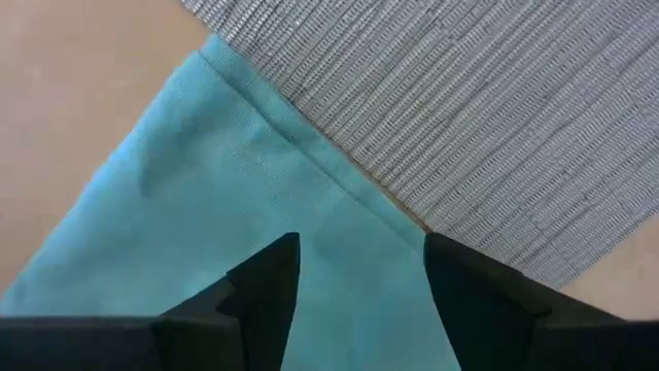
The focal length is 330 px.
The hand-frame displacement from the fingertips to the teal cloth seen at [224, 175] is 4.6 cm left, 2.1 cm up and 1.1 cm forward.
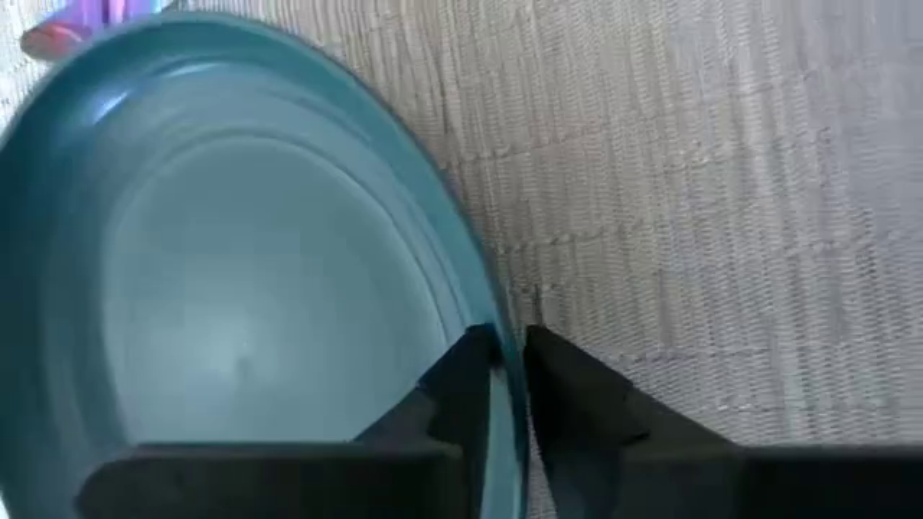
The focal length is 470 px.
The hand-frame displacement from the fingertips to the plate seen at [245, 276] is 7.8 cm left, 0.3 cm up and 3.7 cm forward.
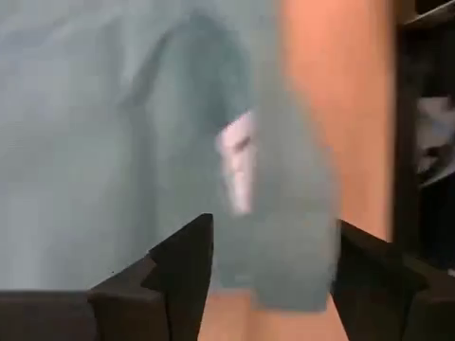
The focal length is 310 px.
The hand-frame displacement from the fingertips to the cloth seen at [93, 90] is 6.5 cm left, 4.6 cm up and 2.3 cm forward.
